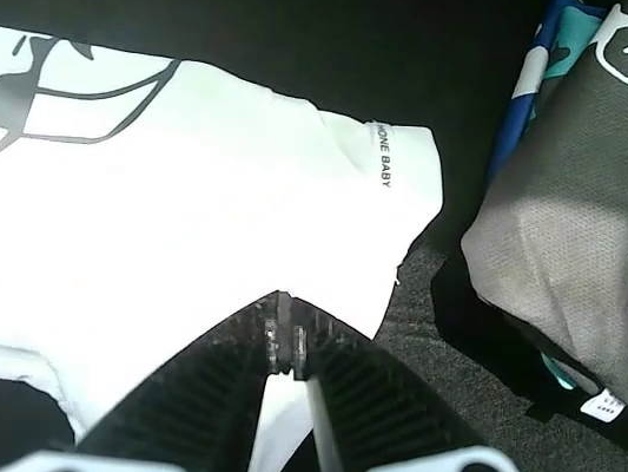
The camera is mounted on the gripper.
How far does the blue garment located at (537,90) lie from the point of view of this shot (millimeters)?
236 millimeters.

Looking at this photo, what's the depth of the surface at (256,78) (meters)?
0.246 meters.

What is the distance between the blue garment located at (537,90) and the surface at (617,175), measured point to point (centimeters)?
6.3 centimeters.

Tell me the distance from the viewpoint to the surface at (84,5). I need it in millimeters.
240 millimeters.

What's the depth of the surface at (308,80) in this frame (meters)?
0.247 meters.

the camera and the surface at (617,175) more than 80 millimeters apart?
Yes.

